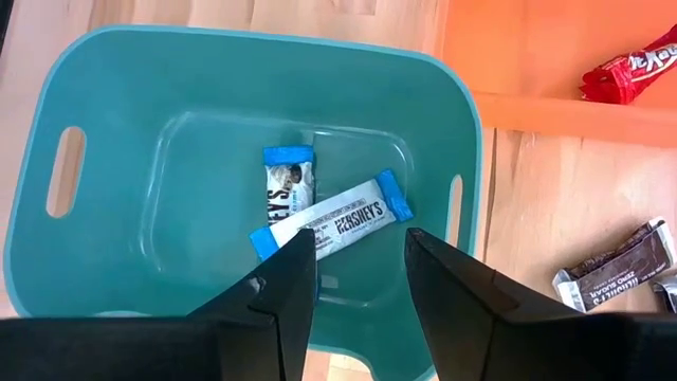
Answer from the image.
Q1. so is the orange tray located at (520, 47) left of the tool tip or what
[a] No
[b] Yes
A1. [a] No

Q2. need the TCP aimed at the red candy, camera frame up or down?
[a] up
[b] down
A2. [a] up

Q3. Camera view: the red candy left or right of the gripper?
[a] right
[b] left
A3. [a] right

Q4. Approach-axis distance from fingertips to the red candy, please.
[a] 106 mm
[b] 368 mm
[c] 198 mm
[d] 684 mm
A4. [a] 106 mm

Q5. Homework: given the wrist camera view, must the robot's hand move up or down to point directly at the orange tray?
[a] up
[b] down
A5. [a] up

